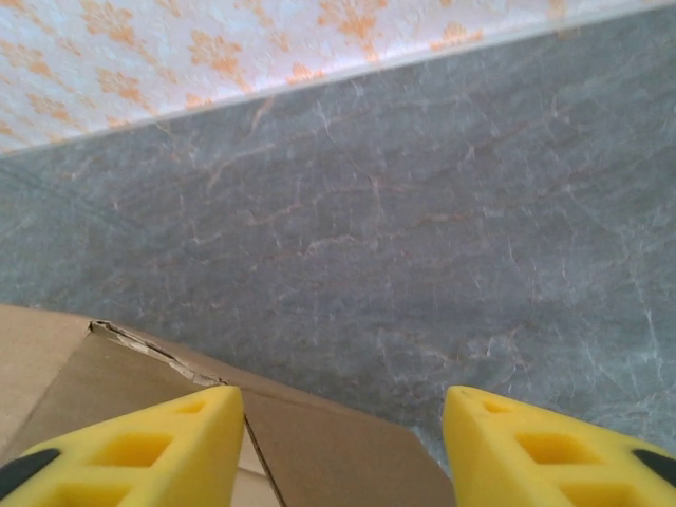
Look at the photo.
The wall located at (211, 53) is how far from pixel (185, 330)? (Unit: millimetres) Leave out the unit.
255
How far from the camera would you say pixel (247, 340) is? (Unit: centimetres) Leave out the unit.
29.9
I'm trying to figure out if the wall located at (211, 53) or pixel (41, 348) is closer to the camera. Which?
pixel (41, 348)
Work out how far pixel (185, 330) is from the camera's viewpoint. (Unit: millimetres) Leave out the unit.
330
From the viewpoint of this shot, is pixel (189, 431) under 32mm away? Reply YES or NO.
NO
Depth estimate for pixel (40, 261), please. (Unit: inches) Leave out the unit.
18.4
